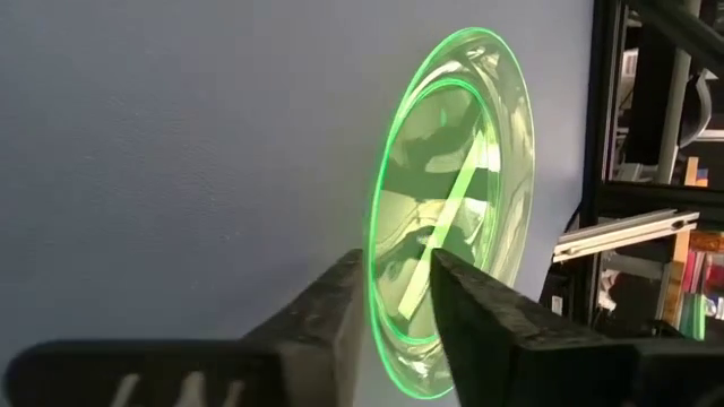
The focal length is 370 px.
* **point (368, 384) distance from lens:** 130 millimetres
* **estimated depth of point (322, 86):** 98 millimetres
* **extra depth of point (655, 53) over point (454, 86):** 410 millimetres
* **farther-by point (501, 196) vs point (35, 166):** 150 millimetres
